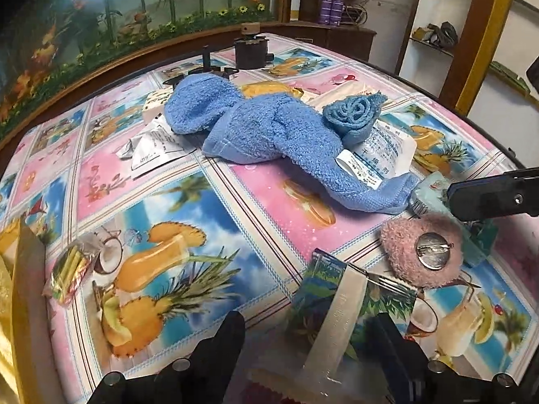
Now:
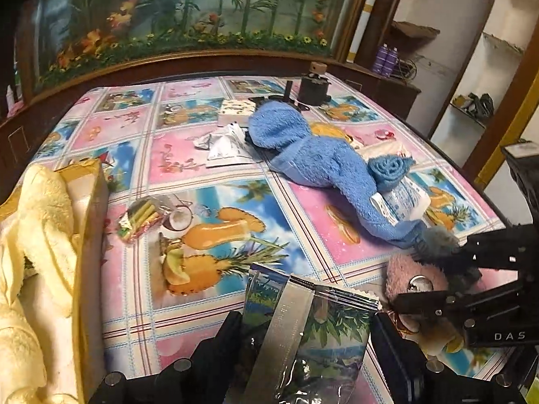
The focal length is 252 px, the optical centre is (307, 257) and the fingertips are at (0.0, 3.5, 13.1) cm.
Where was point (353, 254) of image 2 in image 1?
[328, 242]
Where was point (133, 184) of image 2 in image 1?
[64, 228]
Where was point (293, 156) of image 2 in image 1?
[224, 132]
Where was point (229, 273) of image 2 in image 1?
[171, 316]
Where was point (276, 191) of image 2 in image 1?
[216, 181]
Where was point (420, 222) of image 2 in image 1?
[410, 174]
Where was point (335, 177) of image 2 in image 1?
[281, 143]
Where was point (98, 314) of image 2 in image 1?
[60, 394]
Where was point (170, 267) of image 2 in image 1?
[109, 323]
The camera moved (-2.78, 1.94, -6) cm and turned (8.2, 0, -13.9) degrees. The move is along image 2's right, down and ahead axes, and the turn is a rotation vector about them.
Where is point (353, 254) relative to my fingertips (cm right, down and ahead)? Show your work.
Same point in image 1: (328, 242)
Lens distortion: small
With the camera's turn undone = (328, 242) rotated by (-8.2, 0, 13.9) degrees = (327, 283)
Disparity in y = 283 − 254 = 29 px
Pixels from centre = 283 − 257 = 26 px
Depth = (focal length × move down − pixels from centre × move ahead) ÷ disparity = (252 × 1.94 − 26 × (-6)) ÷ 29 = (488.88 − (-156)) ÷ 29 = 644.88 ÷ 29 = 22.2 cm
Right of the camera = (x − centre x) × depth ÷ focal length = (353 − 307) × 22.2 ÷ 252 = 4.1 cm
Down from the camera = (y − centre y) × depth ÷ focal length = (254 − 257) × 22.2 ÷ 252 = -0.3 cm
Offset = (right, down, depth) − fingertips = (4.1, -0.3, 22.2) − (0.0, 3.5, 13.1) = (4.1, -3.8, 9.1) cm
Between the fingers? no
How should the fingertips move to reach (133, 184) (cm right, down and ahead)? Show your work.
Same point in image 1: (64, 228)
Lens distortion: too large to triangulate
Depth ≈ 21.5 cm
Right of the camera ≈ -18.7 cm
Down from the camera ≈ -7.8 cm
Offset = (right, down, depth) − fingertips = (-18.7, -7.8, 21.5) − (0.0, 3.5, 13.1) = (-18.7, -11.3, 8.4) cm
Between the fingers? no
